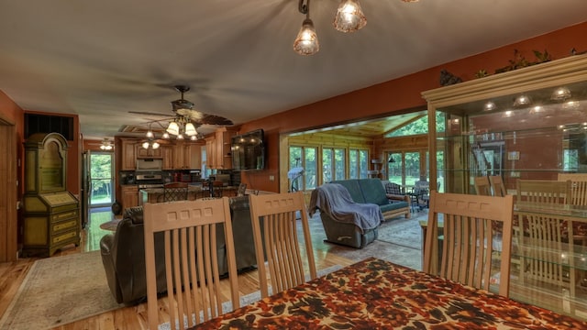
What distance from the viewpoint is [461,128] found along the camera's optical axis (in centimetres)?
252

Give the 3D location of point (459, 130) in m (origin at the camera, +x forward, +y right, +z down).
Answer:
(2.52, 1.54, -0.32)

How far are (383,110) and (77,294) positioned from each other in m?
4.00

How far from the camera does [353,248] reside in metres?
4.25

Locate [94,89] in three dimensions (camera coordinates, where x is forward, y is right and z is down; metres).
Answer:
(3.54, -2.60, -0.99)

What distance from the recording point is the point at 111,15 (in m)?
1.86

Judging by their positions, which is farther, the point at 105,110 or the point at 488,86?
the point at 105,110

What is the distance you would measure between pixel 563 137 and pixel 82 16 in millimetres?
3601

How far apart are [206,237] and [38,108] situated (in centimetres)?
523

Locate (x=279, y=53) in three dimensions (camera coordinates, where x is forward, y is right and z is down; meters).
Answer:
(2.55, -0.13, -1.05)

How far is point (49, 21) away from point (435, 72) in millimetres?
3419

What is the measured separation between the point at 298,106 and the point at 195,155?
5297 millimetres

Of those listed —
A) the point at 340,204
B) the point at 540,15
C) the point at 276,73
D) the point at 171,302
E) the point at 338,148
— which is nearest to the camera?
the point at 171,302

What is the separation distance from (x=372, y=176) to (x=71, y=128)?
8784mm

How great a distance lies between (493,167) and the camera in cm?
235

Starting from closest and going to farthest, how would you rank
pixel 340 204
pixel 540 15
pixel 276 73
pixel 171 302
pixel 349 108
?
pixel 171 302, pixel 540 15, pixel 276 73, pixel 349 108, pixel 340 204

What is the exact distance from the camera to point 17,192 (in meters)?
4.02

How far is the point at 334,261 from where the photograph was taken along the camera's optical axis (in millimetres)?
3711

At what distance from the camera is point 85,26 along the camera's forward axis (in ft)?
6.52

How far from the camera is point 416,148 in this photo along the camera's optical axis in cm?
899

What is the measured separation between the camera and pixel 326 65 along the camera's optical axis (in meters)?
2.89

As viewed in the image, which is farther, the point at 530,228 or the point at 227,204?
the point at 530,228

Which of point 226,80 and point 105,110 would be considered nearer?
point 226,80
